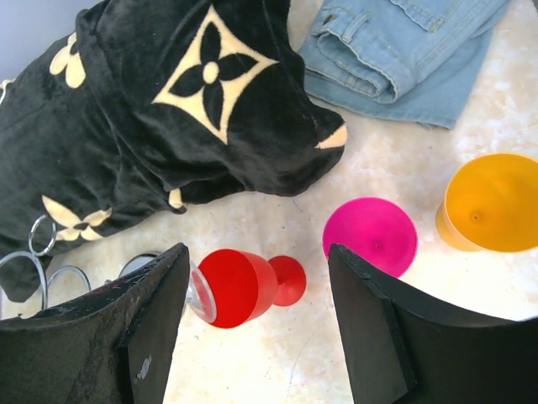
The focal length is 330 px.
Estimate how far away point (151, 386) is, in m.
0.098
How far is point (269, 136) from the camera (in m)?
0.393
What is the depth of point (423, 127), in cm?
45.4
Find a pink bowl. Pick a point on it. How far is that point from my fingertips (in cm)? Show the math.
Where the fingertips would meet: pixel (260, 249), depth ≈ 14.9 cm
Pink bowl: pixel (372, 226), depth ≈ 30.6 cm
Ahead = object depth - fingertip depth = 30.6 - 14.9 = 15.7 cm
Right of the fingertips ≈ 10.0 cm
Down from the fingertips ≈ 0.0 cm
Total distance = √(ahead² + right² + down²) = √(15.7² + 10.0² + 0.0²) = 18.6 cm
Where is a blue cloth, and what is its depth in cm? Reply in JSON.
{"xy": [389, 59], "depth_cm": 44.1}
